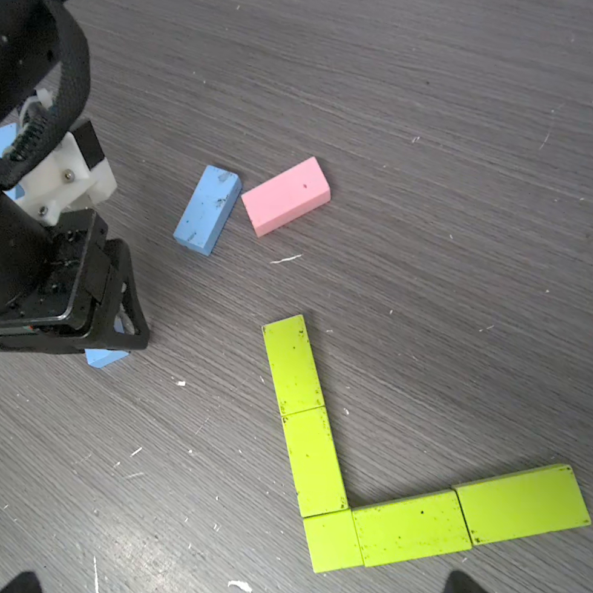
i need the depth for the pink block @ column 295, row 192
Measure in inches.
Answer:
11.6 inches
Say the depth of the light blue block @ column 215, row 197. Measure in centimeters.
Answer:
31.2 centimeters
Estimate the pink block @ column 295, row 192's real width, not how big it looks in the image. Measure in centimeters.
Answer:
3.2 centimeters
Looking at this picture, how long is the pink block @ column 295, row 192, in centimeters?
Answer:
6.0 centimeters
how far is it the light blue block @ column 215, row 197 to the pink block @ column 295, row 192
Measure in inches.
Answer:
2.5 inches
